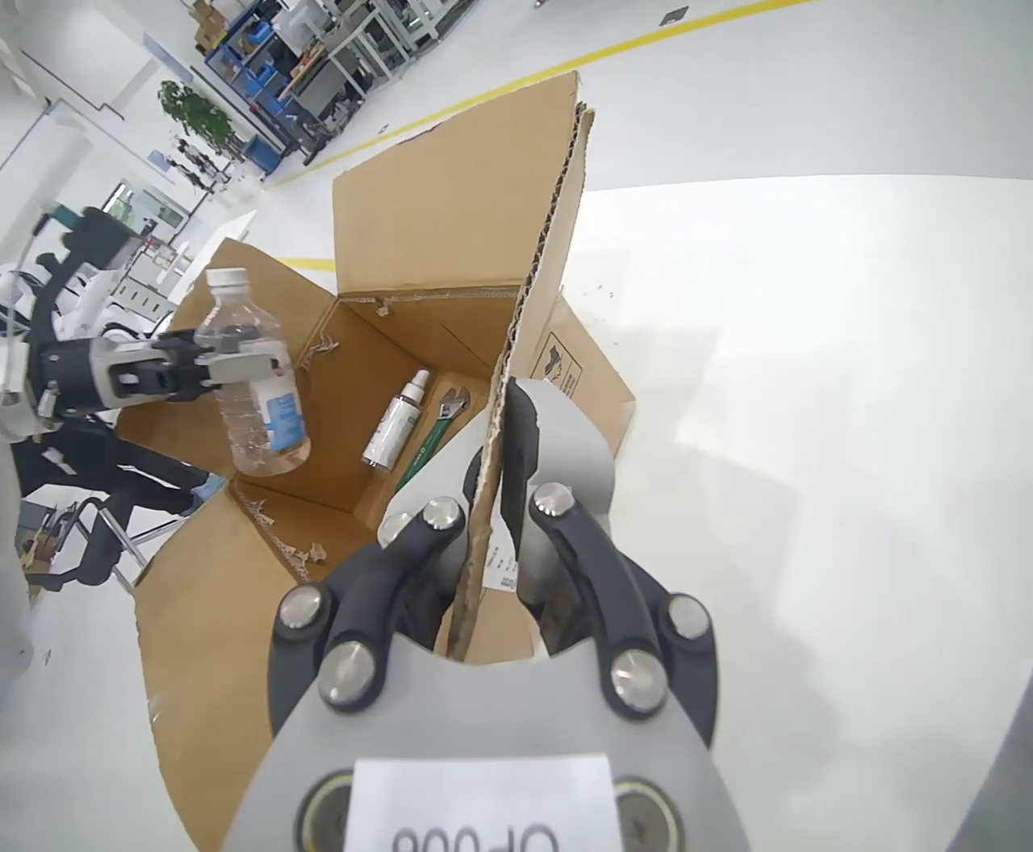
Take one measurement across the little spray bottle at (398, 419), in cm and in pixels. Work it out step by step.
Actual size ~ 12.1 cm
Edge pixels: (374, 466), (425, 369)
Size in the image = sqrt((425 - 374)**2 + (466 - 369)**2) = 110 px
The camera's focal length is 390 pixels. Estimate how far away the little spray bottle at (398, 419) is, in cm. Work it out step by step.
Depth = focal length * actual size / size in the image = 390 * 12.1 / 110 = 42.9 cm
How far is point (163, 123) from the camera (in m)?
4.88
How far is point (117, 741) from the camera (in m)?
1.78
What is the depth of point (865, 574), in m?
0.22
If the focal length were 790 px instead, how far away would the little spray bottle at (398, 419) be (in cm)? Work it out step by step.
Depth = focal length * actual size / size in the image = 790 * 12.1 / 110 = 86.9 cm
